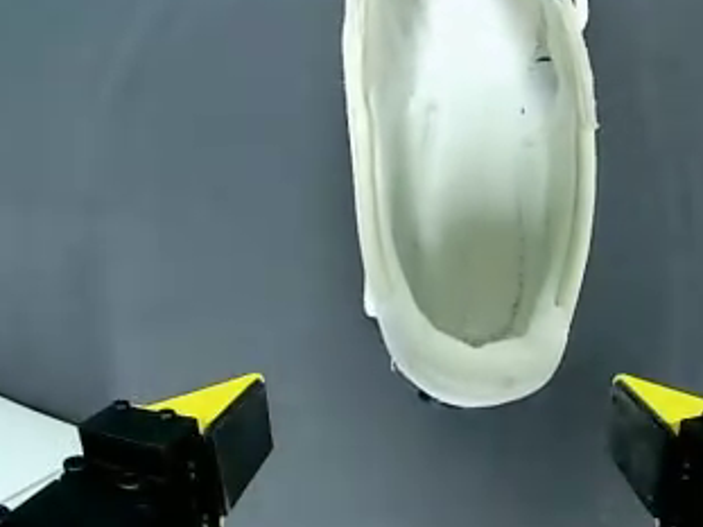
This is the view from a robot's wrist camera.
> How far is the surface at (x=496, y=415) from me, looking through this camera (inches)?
8.6
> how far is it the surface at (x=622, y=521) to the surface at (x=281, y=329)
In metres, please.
0.215
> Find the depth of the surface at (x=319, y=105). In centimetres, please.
23.0
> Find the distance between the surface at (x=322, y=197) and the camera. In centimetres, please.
23.2
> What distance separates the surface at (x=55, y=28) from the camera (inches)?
10.8
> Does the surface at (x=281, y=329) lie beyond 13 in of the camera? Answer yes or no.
No
